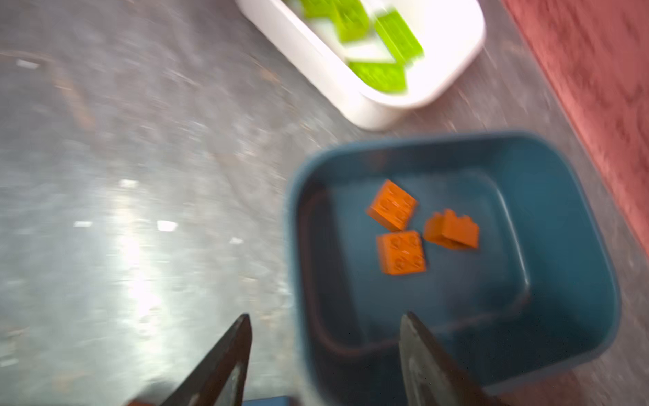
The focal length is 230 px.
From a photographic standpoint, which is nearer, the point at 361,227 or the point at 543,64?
the point at 361,227

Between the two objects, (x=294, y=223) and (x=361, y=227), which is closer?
(x=294, y=223)

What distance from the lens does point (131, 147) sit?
20.5cm

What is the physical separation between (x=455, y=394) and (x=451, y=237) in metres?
0.163

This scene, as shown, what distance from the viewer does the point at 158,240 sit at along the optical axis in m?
0.193

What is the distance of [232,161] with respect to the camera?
21.7 cm

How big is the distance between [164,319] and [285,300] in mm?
94

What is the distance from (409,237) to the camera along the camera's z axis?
0.202 m

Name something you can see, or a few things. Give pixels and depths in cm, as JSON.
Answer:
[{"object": "dark teal tub", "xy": [581, 225], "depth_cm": 19.2}]

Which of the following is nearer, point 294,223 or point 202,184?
point 294,223

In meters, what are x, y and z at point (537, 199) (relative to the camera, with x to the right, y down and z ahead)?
(0.199, -0.003, 0.218)

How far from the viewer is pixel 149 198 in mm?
199

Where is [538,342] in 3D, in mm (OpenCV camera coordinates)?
(163, 99, 181)

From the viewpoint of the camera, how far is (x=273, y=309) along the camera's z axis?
0.646ft

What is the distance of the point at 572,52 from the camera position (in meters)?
0.298

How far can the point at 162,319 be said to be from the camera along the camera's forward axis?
18.2 centimetres

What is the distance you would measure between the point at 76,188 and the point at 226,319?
16.3cm

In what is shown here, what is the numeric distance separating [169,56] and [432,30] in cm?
28.4
